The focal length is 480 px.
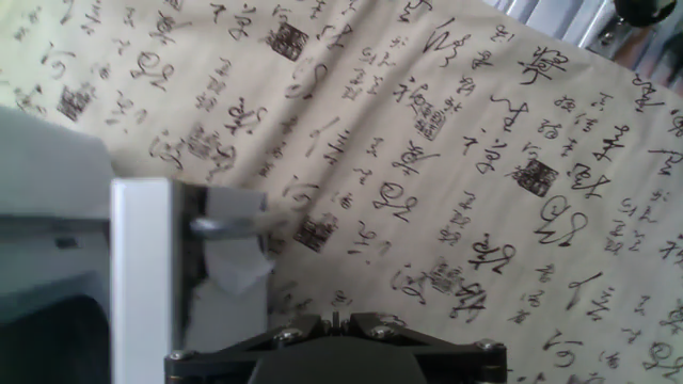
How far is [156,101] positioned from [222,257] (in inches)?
10.29

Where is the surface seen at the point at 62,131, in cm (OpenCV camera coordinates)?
(-23.5, -4.6, 40.3)

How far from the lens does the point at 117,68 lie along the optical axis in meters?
0.504

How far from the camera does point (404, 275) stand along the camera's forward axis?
49.1 cm

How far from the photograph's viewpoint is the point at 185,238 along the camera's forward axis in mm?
255

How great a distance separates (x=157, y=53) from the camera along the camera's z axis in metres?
0.503

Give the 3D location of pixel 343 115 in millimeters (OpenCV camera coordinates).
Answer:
(-2, -74, 493)

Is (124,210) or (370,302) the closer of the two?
(124,210)

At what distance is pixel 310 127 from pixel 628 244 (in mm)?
340

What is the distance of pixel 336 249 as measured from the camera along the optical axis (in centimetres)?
49.4

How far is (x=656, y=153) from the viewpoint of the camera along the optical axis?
484 mm

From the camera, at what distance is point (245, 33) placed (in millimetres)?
498

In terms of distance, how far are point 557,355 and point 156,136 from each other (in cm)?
46.4

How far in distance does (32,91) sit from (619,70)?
1.973 ft

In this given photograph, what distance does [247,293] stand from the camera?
0.370m

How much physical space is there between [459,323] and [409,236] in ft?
0.331

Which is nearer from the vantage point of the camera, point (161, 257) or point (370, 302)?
point (161, 257)

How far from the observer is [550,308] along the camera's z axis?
0.484 m

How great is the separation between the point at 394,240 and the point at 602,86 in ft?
0.851

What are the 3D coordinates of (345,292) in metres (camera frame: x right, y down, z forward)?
(0.001, 0.108, 0.493)

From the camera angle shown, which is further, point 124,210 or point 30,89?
point 30,89
